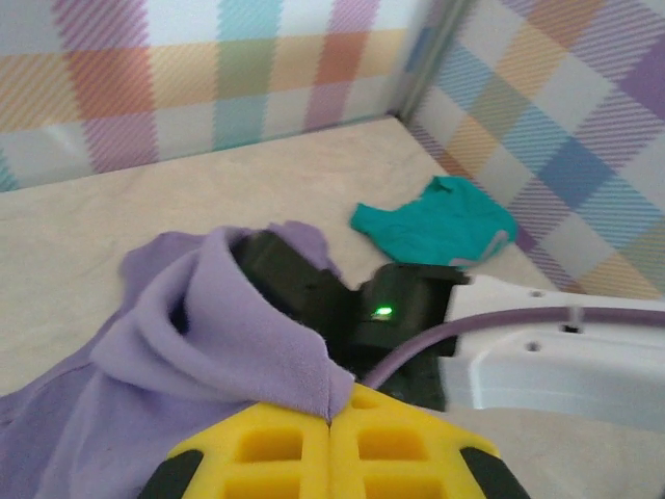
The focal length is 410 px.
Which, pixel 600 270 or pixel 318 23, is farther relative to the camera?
pixel 600 270

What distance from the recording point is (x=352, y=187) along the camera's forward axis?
0.670m

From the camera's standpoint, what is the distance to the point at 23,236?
18.50 inches

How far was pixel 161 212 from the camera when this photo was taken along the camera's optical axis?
54.2cm

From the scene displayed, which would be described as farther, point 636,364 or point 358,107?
point 358,107

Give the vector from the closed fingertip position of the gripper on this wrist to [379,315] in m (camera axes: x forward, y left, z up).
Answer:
(0.149, -0.031, -0.003)

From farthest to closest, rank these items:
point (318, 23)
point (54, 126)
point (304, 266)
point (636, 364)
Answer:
point (318, 23), point (54, 126), point (304, 266), point (636, 364)

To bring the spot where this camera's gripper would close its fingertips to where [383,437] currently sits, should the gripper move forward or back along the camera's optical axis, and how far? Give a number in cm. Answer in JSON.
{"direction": "back", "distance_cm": 2.2}

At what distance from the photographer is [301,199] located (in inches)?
24.60

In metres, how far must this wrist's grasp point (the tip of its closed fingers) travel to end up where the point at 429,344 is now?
0.129

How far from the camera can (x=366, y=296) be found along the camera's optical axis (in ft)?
0.880

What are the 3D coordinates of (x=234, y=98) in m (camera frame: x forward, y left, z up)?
(0.601, 0.136, 0.225)

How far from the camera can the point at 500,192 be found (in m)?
0.768

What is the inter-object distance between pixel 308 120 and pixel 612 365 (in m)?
0.637

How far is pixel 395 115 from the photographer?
2.844 feet

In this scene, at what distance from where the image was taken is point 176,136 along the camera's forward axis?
1.945ft

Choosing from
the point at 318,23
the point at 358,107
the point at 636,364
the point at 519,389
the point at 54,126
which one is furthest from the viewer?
the point at 358,107

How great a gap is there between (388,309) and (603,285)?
59.9 centimetres

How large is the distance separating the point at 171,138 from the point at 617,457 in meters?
0.730

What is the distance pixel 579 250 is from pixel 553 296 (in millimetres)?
556

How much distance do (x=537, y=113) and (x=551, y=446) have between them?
0.502 metres

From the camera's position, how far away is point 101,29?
43.1 centimetres

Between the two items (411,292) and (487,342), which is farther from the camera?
(411,292)

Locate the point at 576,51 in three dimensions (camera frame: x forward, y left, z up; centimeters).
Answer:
(59.6, -36.9, 29.4)

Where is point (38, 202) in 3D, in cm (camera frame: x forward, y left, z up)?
(50.2, 35.7, 6.0)

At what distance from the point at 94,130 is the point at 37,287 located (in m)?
0.206

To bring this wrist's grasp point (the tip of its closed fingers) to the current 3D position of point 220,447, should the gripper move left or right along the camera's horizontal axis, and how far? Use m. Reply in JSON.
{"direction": "left", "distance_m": 0.017}
